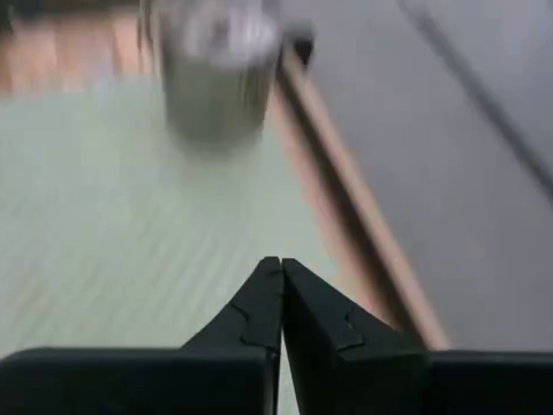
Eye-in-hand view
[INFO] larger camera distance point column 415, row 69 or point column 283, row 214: point column 415, row 69
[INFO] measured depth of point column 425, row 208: 1515 millimetres
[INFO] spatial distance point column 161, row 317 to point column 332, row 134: 336 millimetres
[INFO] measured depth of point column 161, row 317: 221 millimetres
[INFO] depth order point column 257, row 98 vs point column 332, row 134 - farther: point column 332, row 134
